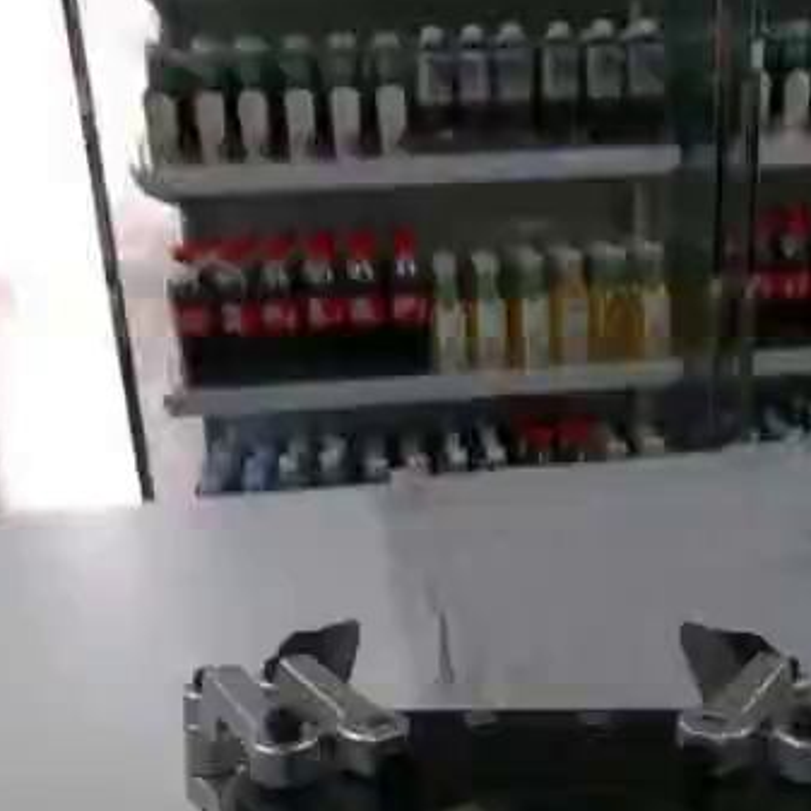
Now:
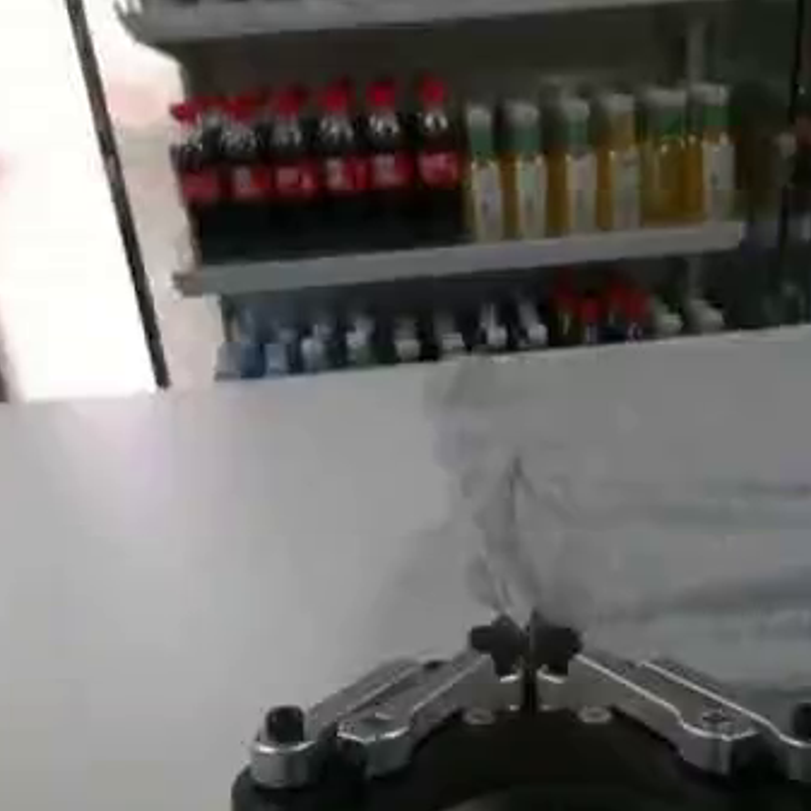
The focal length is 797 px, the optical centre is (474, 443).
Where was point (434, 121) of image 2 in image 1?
[404, 267]
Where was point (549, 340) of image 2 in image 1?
[507, 461]
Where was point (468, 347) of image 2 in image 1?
[432, 466]
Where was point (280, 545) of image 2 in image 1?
[252, 624]
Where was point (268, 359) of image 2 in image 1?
[247, 476]
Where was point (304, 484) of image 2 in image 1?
[273, 579]
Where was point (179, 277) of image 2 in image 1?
[169, 400]
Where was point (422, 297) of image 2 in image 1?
[392, 421]
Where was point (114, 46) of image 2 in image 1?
[125, 194]
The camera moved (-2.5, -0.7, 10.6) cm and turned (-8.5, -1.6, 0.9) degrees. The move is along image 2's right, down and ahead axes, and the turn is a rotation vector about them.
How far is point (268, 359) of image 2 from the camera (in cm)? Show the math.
Match in image 1: (247, 476)
Lens distortion: small
With the camera's turn undone = (247, 476) rotated by (8.5, 1.6, -0.9) degrees = (270, 361)
Parallax in x = 270 - 268 = 2 px, too small to triangulate
Estimated depth ~ 131.6 cm
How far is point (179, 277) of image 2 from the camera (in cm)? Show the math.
Match in image 1: (169, 400)
Lens distortion: small
With the camera's turn undone = (169, 400) rotated by (8.5, 1.6, -0.9) degrees = (187, 285)
Parallax in x = 187 - 179 = 8 px, too small to triangulate
Estimated depth ~ 122.0 cm
